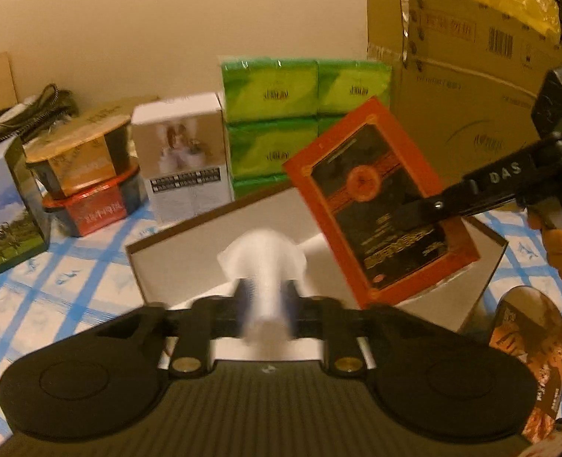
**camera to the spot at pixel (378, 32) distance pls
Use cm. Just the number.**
41.9

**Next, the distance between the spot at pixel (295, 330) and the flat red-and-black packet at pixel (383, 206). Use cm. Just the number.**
14.8

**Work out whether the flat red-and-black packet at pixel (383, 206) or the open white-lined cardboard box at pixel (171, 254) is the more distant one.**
open white-lined cardboard box

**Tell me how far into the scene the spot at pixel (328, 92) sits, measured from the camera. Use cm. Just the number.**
35.8

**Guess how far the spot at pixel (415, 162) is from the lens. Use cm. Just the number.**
19.6

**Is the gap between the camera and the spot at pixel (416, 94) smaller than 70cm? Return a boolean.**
true

